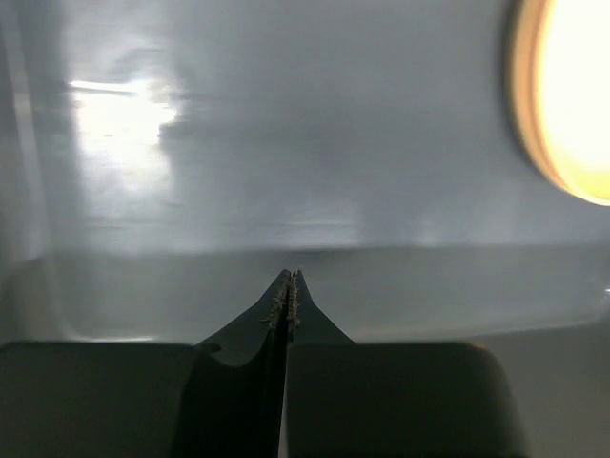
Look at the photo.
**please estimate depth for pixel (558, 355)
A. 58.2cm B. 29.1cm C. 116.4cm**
B

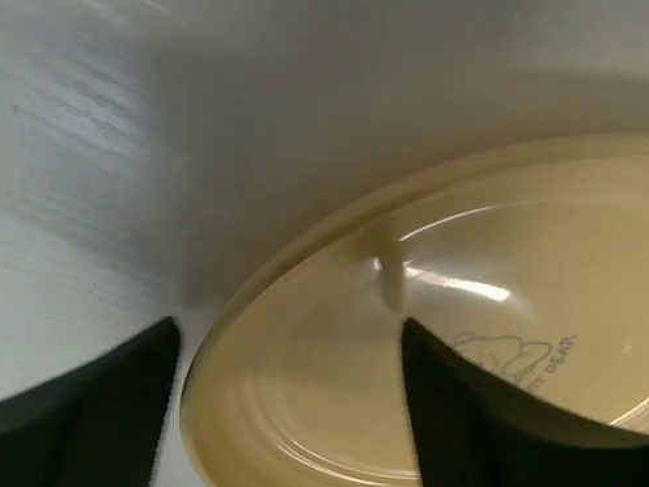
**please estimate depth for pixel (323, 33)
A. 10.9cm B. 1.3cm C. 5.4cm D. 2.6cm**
A

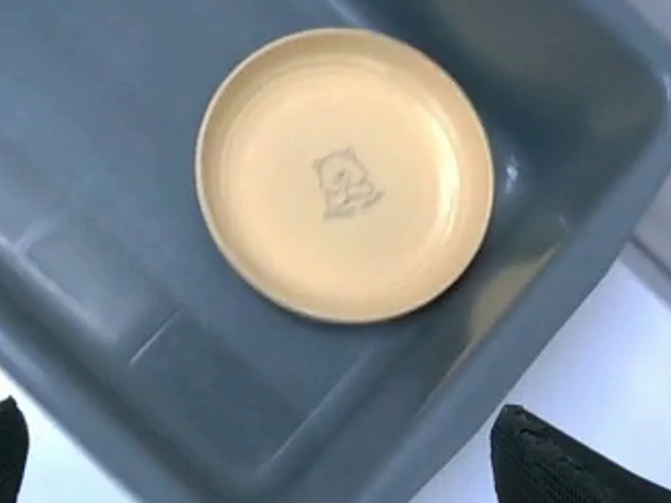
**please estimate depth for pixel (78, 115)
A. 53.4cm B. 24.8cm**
A

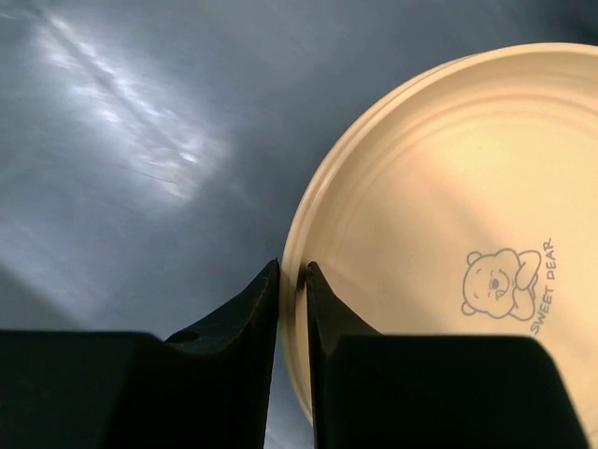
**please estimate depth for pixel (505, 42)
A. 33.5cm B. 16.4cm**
B

